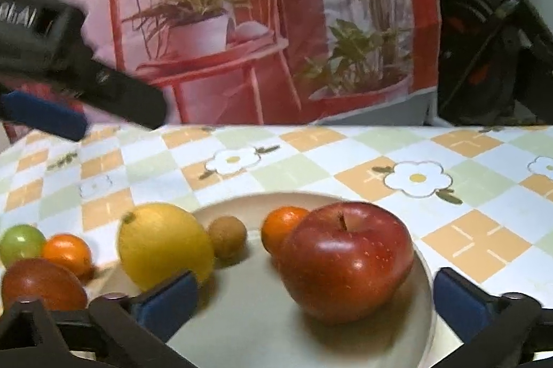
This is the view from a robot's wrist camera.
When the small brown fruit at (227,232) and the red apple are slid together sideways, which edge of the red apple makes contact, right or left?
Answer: Left.
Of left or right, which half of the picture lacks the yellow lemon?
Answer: Right.
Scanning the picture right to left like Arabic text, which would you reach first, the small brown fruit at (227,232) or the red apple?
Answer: The red apple.
